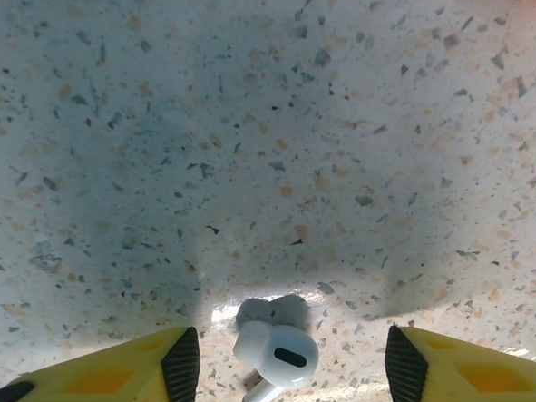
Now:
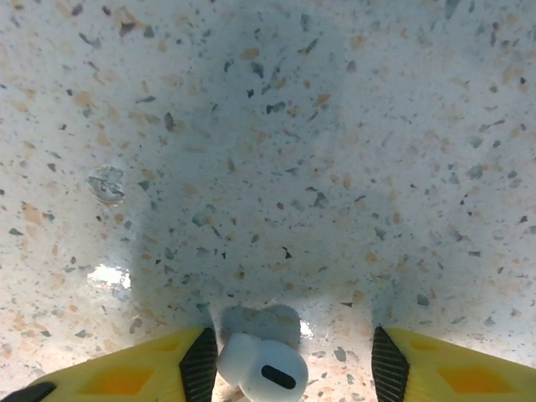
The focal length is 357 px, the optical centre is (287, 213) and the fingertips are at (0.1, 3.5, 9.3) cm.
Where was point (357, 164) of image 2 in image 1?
[213, 122]
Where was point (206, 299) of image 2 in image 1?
[179, 302]
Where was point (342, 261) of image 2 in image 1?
[265, 210]
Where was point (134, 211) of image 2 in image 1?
[78, 266]
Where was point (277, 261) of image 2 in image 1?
[211, 241]
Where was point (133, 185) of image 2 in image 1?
[62, 247]
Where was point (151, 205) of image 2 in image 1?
[86, 254]
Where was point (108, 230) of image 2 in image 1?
[71, 291]
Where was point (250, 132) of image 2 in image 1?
[111, 151]
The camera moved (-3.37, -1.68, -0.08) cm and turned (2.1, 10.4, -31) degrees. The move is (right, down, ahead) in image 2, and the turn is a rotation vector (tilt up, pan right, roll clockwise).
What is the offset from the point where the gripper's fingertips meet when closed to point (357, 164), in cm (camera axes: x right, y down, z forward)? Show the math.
Same point in image 1: (213, 122)
Lens distortion: small
Without the rotation = (213, 122) rotated by (-2.1, -10.4, 31) degrees = (204, 89)
Shift in x = 204 - 357 = -153 px
Pixels from centre = 204 - 287 = -83 px
Depth = (focal length × move right - pixels from centre × move ahead) / shift = (357 × (-3.37) - (-83) × (-0.08)) / (-153) = (-1203.09 - 6.64) / (-153) = -1209.73 / (-153) = 7.9 cm
Right of the camera = (x - centre x) × depth / focal length = (357 - 287) × 7.9 / 357 = 1.5 cm
Down from the camera = (y - centre y) × depth / focal length = (164 - 213) × 7.9 / 357 = -1.1 cm
From the fingertips = (right, down, depth) - fingertips = (1.5, -1.1, 7.9) - (0.1, 3.5, 9.3) = (1.4, -4.6, -1.4) cm
Would the fingertips close on that exact spot? no
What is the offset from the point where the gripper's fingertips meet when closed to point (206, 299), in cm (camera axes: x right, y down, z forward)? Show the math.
Same point in image 1: (179, 302)
Lens distortion: small
Without the rotation = (179, 302) rotated by (-2.1, -10.4, 31) degrees = (67, 230)
Shift in x = 67 - 206 = -139 px
Pixels from centre = 67 - 287 = -220 px
Depth = (focal length × move right - pixels from centre × move ahead) / shift = (357 × (-3.37) - (-220) × (-0.08)) / (-139) = (-1203.09 - 17.6) / (-139) = -1220.69 / (-139) = 8.8 cm
Right of the camera = (x - centre x) × depth / focal length = (206 - 287) × 8.8 / 357 = -2.0 cm
Down from the camera = (y - centre y) × depth / focal length = (299 - 213) × 8.8 / 357 = 2.1 cm
From the fingertips = (right, down, depth) - fingertips = (-2.0, 2.1, 8.8) - (0.1, 3.5, 9.3) = (-2.1, -1.4, -0.5) cm
Would the fingertips close on that exact spot? maybe
